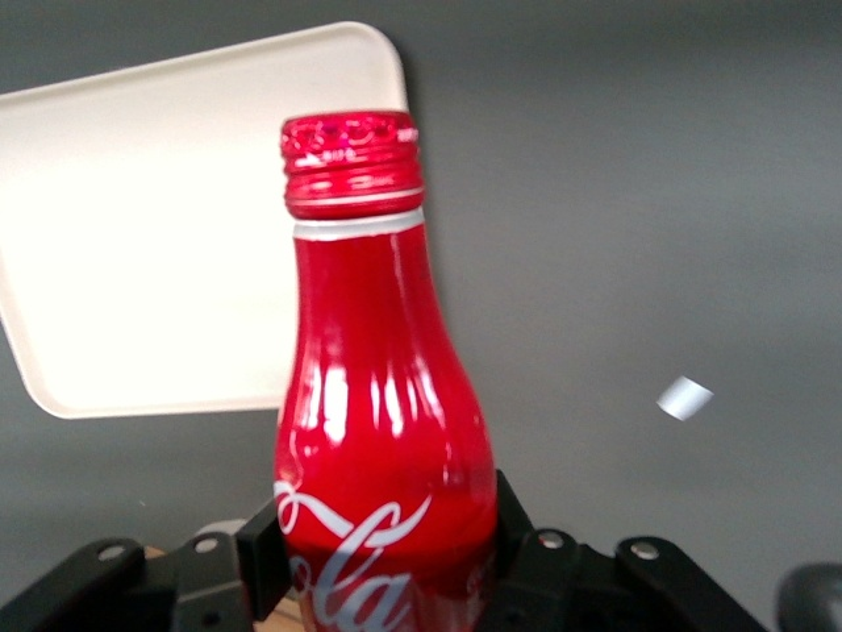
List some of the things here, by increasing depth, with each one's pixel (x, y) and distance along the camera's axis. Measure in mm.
small white paper piece: [683, 399]; 363 mm
white rectangular tray: [148, 261]; 412 mm

